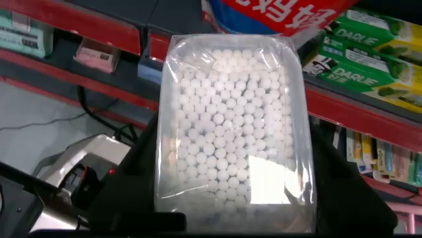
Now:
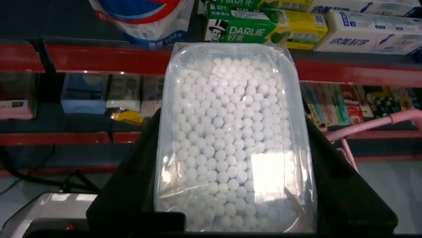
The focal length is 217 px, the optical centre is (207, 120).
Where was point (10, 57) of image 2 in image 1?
[117, 36]
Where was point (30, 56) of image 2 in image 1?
[133, 39]
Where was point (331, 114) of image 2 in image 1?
[402, 168]
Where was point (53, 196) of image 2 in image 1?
[107, 138]
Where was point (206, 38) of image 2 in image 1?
[305, 69]
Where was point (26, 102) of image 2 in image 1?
[111, 57]
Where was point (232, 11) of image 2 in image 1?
[347, 51]
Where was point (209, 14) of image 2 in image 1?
[320, 49]
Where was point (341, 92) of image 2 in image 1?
out of view
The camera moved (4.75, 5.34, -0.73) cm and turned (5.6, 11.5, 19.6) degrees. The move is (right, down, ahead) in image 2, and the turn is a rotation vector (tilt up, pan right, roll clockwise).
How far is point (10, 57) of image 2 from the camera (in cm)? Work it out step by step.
Same point in image 1: (117, 36)
Lens distortion: small
Without the rotation = (117, 36) rotated by (-5.6, -11.5, -19.6) degrees = (42, 96)
Shift in y = 96 - 57 = 39 px
Pixels from centre = 96 - 120 = -24 px
Depth = (focal length * move down - pixels from centre * move ahead) / shift = (217 * 5.34 - (-24) * (-0.73)) / 39 = (1158.78 - 17.52) / 39 = 1141.26 / 39 = 29.3 cm
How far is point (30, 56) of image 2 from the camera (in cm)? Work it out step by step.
Same point in image 1: (133, 39)
Lens distortion: small
Without the rotation = (133, 39) rotated by (-5.6, -11.5, -19.6) degrees = (61, 94)
Shift in y = 94 - 56 = 38 px
Pixels from centre = 94 - 120 = -26 px
Depth = (focal length * move down - pixels from centre * move ahead) / shift = (217 * 5.34 - (-26) * (-0.73)) / 38 = (1158.78 - 18.98) / 38 = 1139.8 / 38 = 30.0 cm
